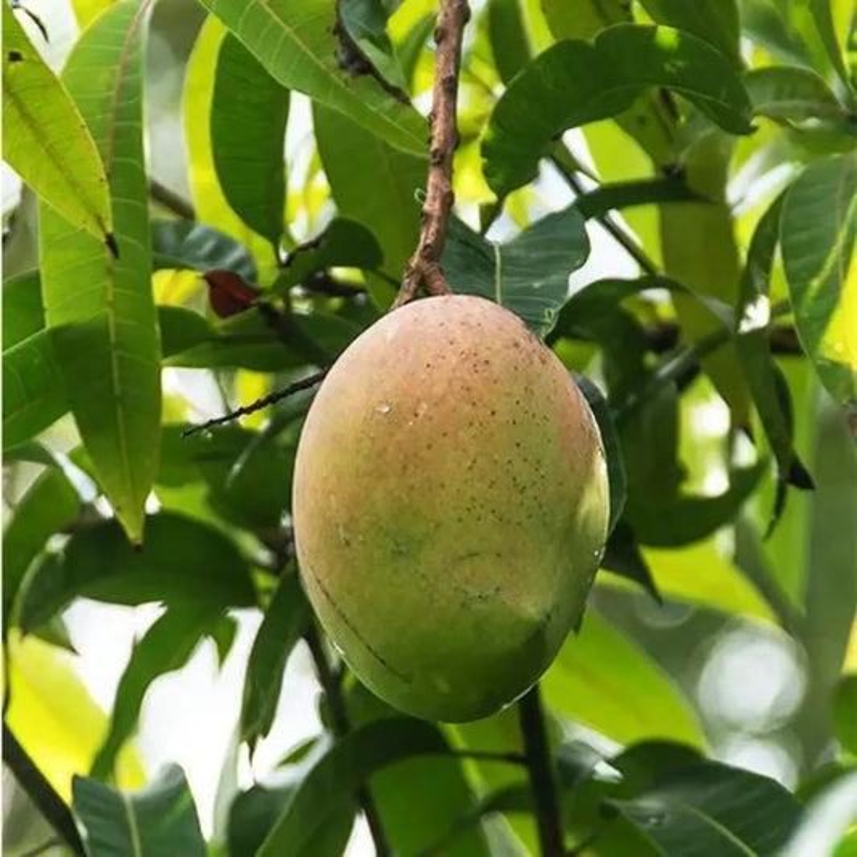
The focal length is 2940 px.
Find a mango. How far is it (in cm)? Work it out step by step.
Pixel: (447, 508)
Endpoints: (451, 296), (451, 721)
Size in the image = 721 - 296 = 425 px
Actual size ≈ 10.6 cm
Distance = focal length · actual size / size in the image = 2940 · 10.6 / 425 = 73.3 cm
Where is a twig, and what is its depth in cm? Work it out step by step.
Pixel: (343, 730)
Endpoints: (311, 623), (385, 856)
Size in the image = √((385 - 311)² + (856 - 623)²) = 244 px
Actual size ≈ 8.8 cm
Distance = focal length · actual size / size in the image = 2940 · 8.8 / 244 = 106.0 cm
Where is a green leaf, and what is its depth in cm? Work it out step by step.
Pixel: (764, 360)
Endpoints: (770, 206), (777, 518)
Size in the image = √((777 - 770)² + (518 - 206)²) = 312 px
Actual size ≈ 10.2 cm
Distance = focal length · actual size / size in the image = 2940 · 10.2 / 312 = 96.1 cm
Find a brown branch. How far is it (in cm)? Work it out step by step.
Pixel: (259, 402)
Endpoints: (182, 436), (327, 372)
Size in the image = √((327 - 182)² + (436 - 372)²) = 158 px
Actual size ≈ 4.2 cm
Distance = focal length · actual size / size in the image = 2940 · 4.2 / 158 = 78.2 cm
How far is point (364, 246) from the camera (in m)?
0.977
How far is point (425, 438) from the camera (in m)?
0.736
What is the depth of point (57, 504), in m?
1.060
